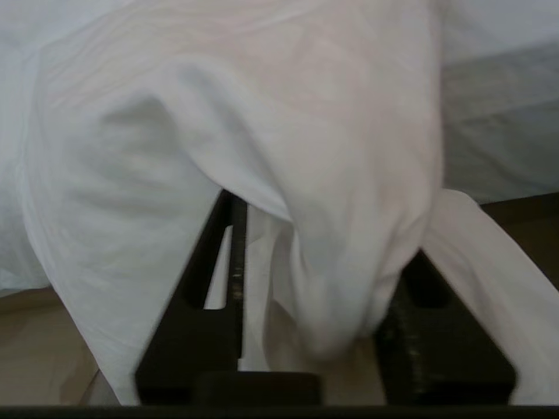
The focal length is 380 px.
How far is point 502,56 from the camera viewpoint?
31.7 cm

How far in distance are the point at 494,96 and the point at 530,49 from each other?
44mm

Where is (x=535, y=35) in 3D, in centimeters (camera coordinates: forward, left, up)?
(30.9, -20.8, 14.2)

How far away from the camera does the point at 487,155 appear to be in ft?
1.292

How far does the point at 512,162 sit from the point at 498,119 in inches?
2.74

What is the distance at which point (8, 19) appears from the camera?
41.4cm

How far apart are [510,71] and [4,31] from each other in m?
0.529

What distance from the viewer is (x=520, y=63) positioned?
31.8cm

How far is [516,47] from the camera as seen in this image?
1.026 ft

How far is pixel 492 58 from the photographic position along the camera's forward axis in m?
0.319

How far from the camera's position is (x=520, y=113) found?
352mm

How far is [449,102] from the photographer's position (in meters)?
0.347

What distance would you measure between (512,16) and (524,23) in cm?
1.2

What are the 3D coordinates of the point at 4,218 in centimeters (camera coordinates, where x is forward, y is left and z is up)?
(39.8, 29.4, -1.0)

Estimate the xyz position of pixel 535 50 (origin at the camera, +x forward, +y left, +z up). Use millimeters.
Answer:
(310, -209, 130)

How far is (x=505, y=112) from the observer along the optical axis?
351 millimetres
